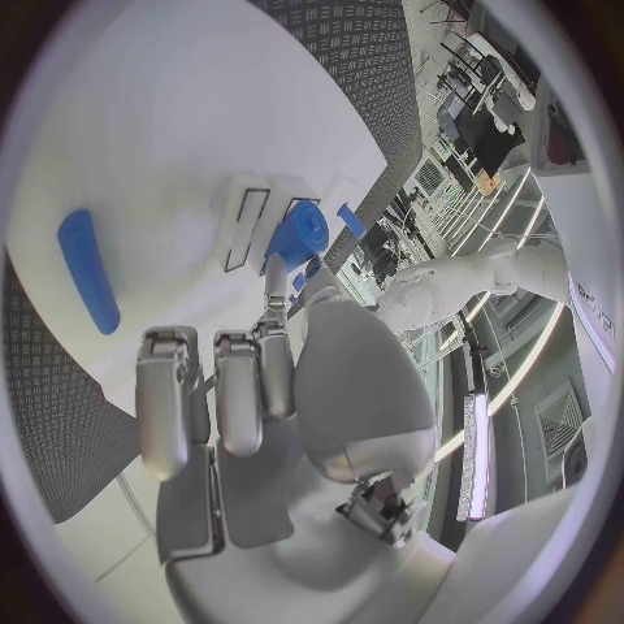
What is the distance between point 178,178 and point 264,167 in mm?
52

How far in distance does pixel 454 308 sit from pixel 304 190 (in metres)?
0.385

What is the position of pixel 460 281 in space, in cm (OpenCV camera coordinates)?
(33.9, -5.2, 29.2)

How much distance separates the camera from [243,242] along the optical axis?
110 millimetres

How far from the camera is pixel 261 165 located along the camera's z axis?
8.9cm

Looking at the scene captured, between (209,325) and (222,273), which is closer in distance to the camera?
(222,273)

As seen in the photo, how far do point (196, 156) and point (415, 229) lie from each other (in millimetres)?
830

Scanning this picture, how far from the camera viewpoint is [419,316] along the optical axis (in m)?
0.309

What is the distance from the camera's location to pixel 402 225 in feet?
2.264

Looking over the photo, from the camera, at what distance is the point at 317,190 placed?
15.5cm

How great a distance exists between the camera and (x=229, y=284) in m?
0.154

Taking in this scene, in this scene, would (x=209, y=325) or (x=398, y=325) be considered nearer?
(x=209, y=325)

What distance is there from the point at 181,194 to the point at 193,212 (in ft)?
0.040

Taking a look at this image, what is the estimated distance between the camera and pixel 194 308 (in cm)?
13.3

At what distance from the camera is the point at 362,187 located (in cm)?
23.2

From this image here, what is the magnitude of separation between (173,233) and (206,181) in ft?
0.091

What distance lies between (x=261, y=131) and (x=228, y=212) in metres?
0.041

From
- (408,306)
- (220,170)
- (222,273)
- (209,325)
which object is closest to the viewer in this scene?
(220,170)

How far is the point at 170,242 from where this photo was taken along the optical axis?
0.075 metres

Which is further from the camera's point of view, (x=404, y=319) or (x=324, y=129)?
(x=404, y=319)

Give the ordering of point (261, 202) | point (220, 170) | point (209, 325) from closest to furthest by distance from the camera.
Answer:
point (220, 170), point (261, 202), point (209, 325)

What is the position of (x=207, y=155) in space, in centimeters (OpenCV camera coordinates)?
(-4.5, -5.7, 6.0)

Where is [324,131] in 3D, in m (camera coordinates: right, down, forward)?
(0.013, -0.104, 0.101)
